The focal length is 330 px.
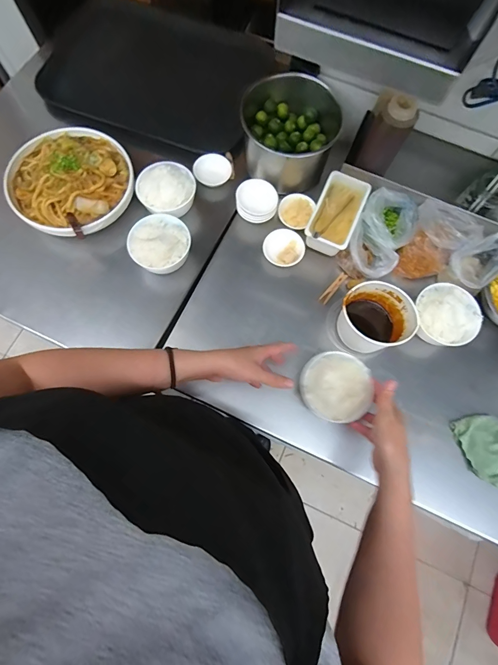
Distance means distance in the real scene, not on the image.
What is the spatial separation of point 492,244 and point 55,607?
0.727 meters

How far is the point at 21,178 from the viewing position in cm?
61.1

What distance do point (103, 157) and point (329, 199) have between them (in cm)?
42.3

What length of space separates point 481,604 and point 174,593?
1.539 meters

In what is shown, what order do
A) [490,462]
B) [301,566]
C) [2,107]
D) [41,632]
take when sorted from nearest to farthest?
[41,632]
[301,566]
[490,462]
[2,107]

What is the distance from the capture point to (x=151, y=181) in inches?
23.32

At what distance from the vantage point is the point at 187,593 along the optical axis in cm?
17.4

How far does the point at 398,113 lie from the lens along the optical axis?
485 millimetres

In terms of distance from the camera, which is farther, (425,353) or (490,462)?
(425,353)

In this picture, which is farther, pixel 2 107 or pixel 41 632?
pixel 2 107

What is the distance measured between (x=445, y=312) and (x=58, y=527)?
0.560m

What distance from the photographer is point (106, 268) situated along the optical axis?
622mm

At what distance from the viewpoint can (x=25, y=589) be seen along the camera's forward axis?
5.90 inches

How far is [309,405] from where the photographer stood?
0.507 m

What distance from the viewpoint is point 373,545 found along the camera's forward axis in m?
0.382

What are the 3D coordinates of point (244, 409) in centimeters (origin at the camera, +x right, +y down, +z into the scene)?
(-0.8, 14.0, 60.0)

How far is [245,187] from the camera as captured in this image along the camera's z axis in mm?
595

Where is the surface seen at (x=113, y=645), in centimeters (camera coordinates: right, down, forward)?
(-6.1, 14.1, 15.0)

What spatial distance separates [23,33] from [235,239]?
1.100m

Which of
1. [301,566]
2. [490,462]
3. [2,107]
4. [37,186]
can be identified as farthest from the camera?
[2,107]

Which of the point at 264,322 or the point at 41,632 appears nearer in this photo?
the point at 41,632

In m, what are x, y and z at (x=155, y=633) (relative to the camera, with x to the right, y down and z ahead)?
(-0.044, 0.142, 0.158)

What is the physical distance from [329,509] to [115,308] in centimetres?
112.2
